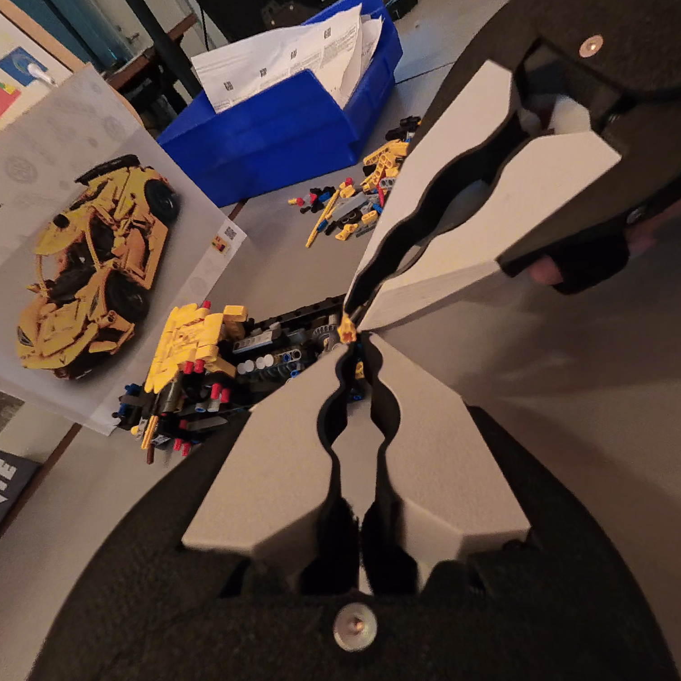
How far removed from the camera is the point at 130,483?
11.44 inches

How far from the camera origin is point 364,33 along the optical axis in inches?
18.88

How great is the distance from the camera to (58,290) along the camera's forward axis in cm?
32.2

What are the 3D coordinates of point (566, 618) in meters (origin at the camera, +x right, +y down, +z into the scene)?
(0.034, 0.041, 0.048)

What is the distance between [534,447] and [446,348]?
0.079 meters

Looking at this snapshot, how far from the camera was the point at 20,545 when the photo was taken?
0.311 m

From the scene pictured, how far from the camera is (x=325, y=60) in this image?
19.19 inches

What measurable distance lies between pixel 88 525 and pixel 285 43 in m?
0.605

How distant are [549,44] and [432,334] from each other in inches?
5.77

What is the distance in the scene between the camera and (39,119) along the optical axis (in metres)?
0.328

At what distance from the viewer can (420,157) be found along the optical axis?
14.5cm

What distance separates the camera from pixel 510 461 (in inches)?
2.98

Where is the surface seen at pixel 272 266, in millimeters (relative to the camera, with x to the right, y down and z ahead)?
(-68, -74, 393)

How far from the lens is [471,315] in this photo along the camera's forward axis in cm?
22.8

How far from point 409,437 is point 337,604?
0.138ft

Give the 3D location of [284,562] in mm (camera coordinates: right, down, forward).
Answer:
(-10, 41, 64)

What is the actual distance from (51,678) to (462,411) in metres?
0.087
